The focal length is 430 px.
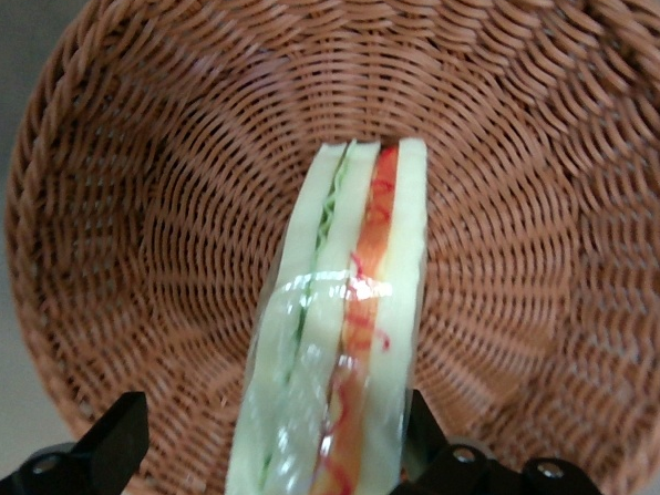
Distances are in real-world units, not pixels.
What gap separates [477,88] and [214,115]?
0.122 metres

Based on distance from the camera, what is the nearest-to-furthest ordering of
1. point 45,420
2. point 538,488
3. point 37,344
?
point 538,488 → point 37,344 → point 45,420

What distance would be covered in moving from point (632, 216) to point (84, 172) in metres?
0.234

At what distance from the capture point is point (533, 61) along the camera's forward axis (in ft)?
0.566

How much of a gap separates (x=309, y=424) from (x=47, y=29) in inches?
9.13

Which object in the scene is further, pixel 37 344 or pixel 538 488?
pixel 37 344

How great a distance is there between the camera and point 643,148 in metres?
0.161

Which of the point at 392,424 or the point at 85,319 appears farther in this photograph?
the point at 85,319

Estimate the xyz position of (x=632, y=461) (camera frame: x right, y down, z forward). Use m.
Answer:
(0.122, 0.086, 0.171)

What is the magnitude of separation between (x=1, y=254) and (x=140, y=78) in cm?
15.0

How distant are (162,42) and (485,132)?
5.63 inches

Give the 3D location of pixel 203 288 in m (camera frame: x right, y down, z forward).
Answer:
(-0.066, 0.022, 0.224)

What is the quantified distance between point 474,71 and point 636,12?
59 millimetres

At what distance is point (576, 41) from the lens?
0.157 m

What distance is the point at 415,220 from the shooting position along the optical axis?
0.158m

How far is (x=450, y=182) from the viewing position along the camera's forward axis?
0.199 meters

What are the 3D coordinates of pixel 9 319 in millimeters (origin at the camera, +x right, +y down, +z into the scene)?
(-194, 44, 257)

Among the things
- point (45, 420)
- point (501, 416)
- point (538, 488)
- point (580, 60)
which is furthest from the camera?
point (45, 420)

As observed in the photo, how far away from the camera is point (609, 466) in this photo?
0.576ft

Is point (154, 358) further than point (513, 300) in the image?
Yes

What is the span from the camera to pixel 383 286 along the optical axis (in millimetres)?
143

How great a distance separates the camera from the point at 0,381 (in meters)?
0.268

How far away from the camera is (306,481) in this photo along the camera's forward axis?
12.0 cm
